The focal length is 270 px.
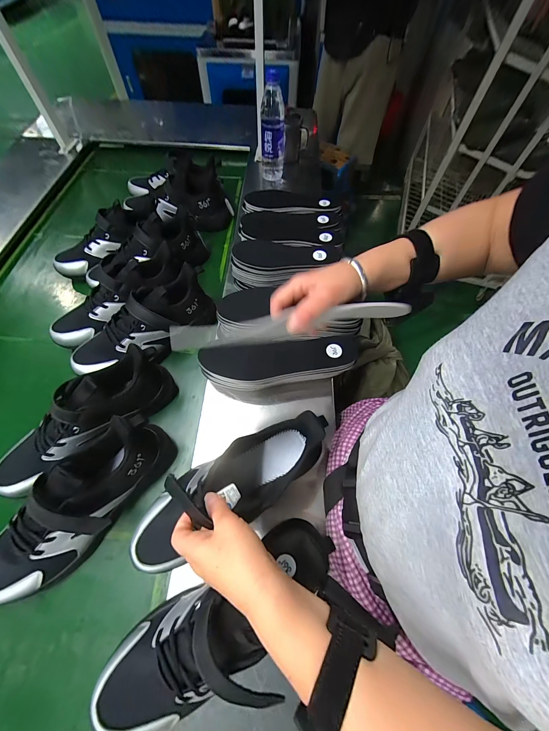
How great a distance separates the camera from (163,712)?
0.894 ft

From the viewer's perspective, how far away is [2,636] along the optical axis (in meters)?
0.349

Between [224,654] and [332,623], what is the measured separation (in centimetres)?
13.8

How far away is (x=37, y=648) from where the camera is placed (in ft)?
1.136

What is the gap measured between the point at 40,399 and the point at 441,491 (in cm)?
60.0

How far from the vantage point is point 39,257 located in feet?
2.187

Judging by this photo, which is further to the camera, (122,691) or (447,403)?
(122,691)

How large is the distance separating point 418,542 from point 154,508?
32.1 cm

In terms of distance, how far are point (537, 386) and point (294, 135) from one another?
92.3 cm

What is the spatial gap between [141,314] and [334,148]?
1.491 metres

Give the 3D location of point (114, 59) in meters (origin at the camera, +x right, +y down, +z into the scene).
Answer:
(-0.913, -1.748, 1.515)

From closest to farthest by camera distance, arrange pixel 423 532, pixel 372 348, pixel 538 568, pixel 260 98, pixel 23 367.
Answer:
pixel 538 568 → pixel 423 532 → pixel 23 367 → pixel 260 98 → pixel 372 348

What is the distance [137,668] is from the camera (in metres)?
0.287

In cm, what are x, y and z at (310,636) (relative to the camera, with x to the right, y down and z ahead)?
(2.5, 18.9, 18.5)

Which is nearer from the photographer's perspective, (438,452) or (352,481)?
(438,452)

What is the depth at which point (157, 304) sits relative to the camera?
0.477 meters

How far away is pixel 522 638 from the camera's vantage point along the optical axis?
121 millimetres

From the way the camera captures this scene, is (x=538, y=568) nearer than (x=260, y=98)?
Yes

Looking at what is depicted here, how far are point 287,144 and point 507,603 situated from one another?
993 millimetres

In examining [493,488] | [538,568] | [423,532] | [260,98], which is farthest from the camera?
[260,98]

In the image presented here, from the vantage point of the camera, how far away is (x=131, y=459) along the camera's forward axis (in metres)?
0.378

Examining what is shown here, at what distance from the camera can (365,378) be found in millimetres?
923

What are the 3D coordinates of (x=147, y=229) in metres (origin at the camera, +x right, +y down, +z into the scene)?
(-0.266, -0.284, 0.554)
